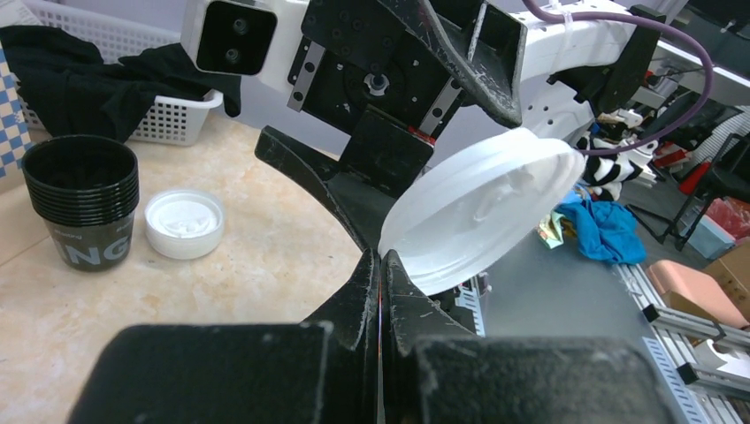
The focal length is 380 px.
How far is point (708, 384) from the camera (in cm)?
63.0
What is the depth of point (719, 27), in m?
0.764
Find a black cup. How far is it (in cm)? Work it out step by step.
Position in the image: (79, 167)
Edges: (77, 135), (89, 270)
Apparent size = sqrt((89 - 77)^2 + (270 - 135)^2) = 136 px
Actual size ≈ 14.6 cm
Depth = focal length * actual size / apparent size = 380 * 14.6 / 136 = 40.8 cm
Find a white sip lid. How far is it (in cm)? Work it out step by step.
Position in the image: (186, 214)
Edges: (185, 189), (185, 259)
Apparent size = 259 - 189 = 70 px
Actual size ≈ 9.5 cm
Depth = focal length * actual size / apparent size = 380 * 9.5 / 70 = 51.6 cm
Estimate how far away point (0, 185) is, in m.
0.398
